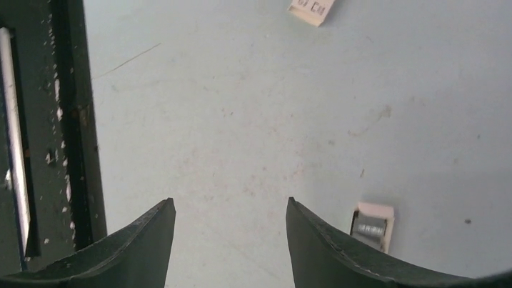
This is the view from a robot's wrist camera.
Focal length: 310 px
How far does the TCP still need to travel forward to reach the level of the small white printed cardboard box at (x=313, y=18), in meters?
0.181
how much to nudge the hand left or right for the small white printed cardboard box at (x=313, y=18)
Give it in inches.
2.8 to the right
